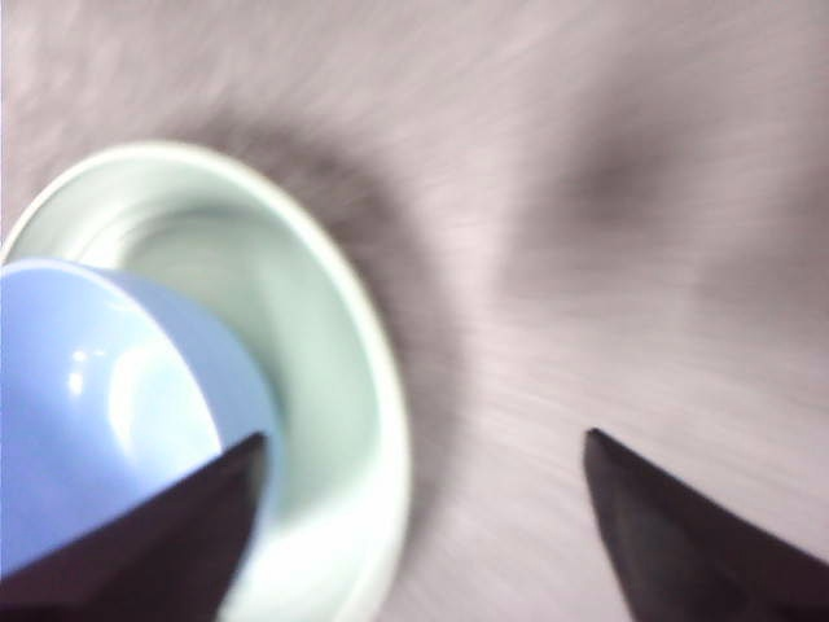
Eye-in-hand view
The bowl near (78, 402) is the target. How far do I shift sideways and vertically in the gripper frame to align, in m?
You'd move 0.141 m left and 0.049 m down.
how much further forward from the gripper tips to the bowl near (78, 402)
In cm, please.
I'd say 10.5 cm.
